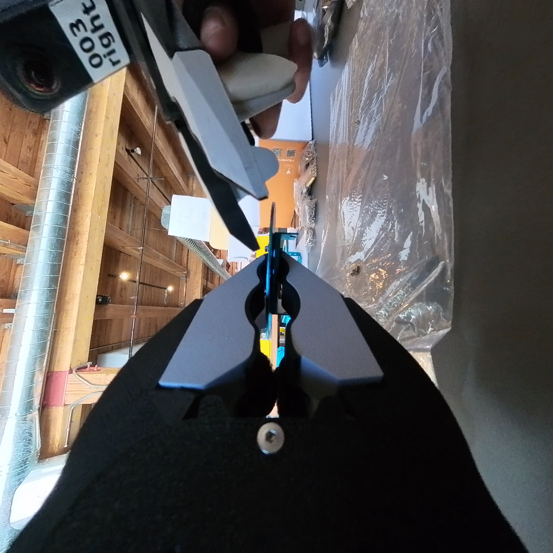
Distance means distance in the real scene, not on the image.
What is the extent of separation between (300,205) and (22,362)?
2.880 m

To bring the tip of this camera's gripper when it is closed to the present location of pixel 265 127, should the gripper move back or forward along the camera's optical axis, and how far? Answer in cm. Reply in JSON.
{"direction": "forward", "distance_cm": 1.9}

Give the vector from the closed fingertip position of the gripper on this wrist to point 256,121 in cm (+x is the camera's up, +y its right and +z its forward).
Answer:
(9.7, -1.4, 1.4)

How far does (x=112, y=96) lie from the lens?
117.00 inches

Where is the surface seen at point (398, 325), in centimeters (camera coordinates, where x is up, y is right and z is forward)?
(-2.8, 7.0, 13.2)

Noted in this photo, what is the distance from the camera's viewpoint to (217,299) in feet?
0.311

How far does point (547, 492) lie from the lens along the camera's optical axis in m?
0.063

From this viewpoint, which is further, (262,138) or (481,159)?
(262,138)

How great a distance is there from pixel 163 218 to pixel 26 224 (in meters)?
2.142

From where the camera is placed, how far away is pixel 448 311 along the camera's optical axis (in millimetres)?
98

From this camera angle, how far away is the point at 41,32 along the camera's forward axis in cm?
12.2

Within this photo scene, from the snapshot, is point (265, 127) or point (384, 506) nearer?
point (384, 506)

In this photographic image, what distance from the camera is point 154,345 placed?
7.5 cm

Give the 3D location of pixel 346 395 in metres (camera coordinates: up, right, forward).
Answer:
(-0.032, 0.019, 0.062)

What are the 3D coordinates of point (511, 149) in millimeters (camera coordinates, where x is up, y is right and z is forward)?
(41, 76, 75)

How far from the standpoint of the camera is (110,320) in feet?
13.490

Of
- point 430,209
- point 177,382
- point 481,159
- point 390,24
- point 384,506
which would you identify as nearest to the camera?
point 384,506

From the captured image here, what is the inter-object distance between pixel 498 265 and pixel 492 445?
0.061m

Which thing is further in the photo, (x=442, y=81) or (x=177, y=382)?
(x=442, y=81)

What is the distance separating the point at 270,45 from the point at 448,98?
0.106m

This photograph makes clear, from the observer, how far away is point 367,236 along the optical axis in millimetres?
174

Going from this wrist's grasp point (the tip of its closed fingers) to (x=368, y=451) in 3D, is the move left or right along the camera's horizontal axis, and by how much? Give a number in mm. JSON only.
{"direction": "right", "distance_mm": 19}

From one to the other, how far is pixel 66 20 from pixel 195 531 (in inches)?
8.87

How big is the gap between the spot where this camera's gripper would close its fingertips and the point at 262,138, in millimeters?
99

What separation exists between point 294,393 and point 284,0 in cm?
22.2

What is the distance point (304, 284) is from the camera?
10.4cm

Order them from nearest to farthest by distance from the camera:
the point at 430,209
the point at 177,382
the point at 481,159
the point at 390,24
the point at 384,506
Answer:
the point at 384,506, the point at 177,382, the point at 481,159, the point at 430,209, the point at 390,24
